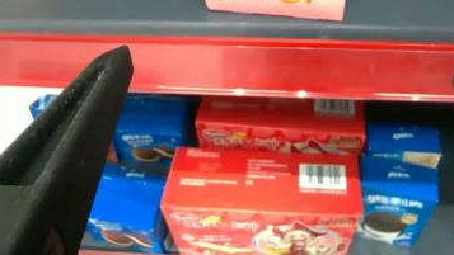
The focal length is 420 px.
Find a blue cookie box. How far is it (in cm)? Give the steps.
Location: (399, 183)
Edges: (362, 183), (437, 187)
Span in pixels = √((437 - 362)² + (187 - 183)²) = 75 px
Real span ≈ 9.0 cm
Depth = focal length × real span / span in pixels = 420 × 9.0 / 75 = 50.4 cm
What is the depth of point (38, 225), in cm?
7.4
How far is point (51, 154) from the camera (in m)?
0.085
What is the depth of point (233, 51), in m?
0.253
